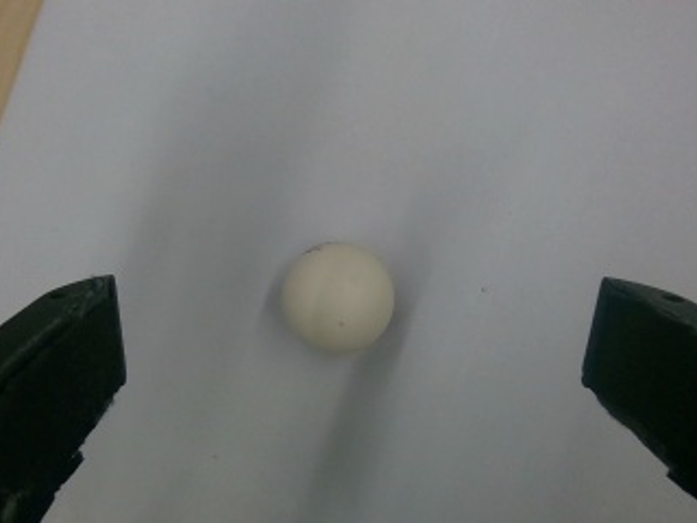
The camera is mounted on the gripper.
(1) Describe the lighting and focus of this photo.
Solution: The lighting is dim and the image is slightly soft, with faint shadows on the pale surface.
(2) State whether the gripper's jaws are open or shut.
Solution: The gripper's jaws are open.
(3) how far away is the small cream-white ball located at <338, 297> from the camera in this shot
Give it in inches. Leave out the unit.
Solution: 6.3
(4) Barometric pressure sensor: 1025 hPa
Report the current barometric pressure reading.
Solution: 1025 hPa
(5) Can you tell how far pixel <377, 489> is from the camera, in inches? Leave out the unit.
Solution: 7.3
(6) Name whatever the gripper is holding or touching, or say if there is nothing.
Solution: Nothing
